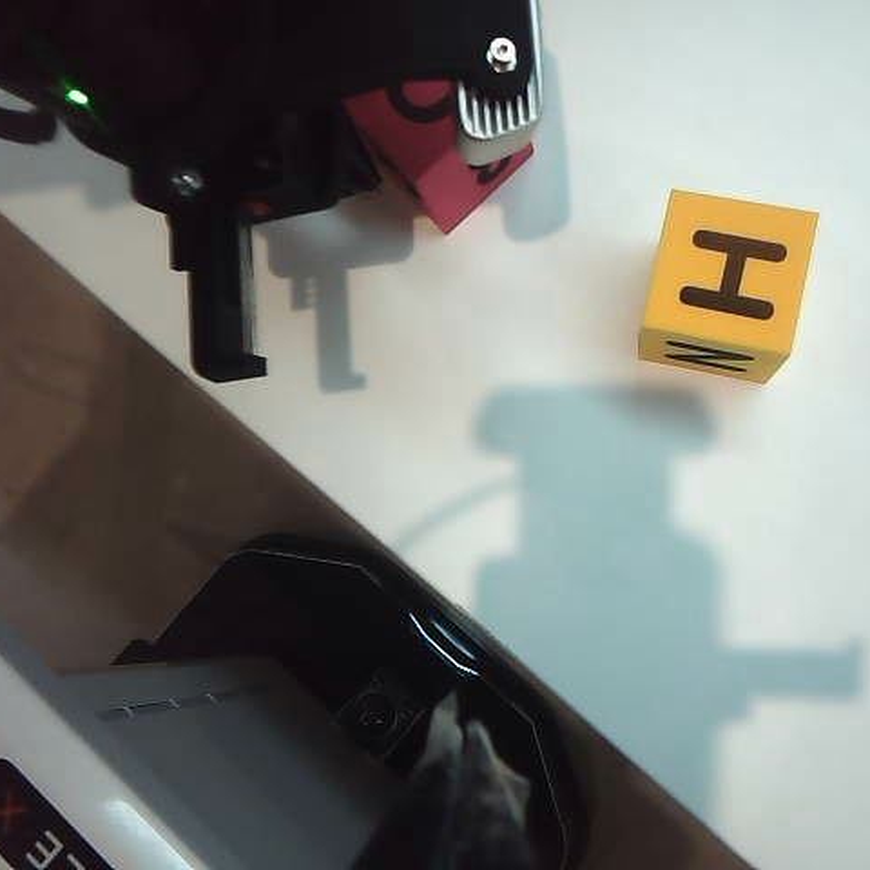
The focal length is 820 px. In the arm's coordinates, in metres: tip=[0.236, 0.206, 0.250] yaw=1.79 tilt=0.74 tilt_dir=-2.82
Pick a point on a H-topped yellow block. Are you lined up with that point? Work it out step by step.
H-topped yellow block: at (733, 261)
Going straight down, the gripper lands at: (574, 639)
Error right in the picture ≈ 0.054 m
Error up in the picture ≈ 0.125 m
Picture right, in the arm's axes = (cos(yaw), sin(yaw)) = (cos(1.79), sin(1.79)) = (-0.217, 0.976)
Picture up, in the arm's axes = (-sin(yaw), cos(yaw)) = (-0.976, -0.217)
Move = error right × picture right + error up × picture up = 0.054 × (-0.217, 0.976) + 0.125 × (-0.976, -0.217) = (-0.134, 0.026) m
Goal = tip + move = (0.236, 0.206) + (-0.134, 0.026) = (0.102, 0.232) m
Length of the move = √((-0.134)² + 0.026²) = 0.136 m
Lined up (within 0.02 m)? 0.136 ≥ 0.02, so no
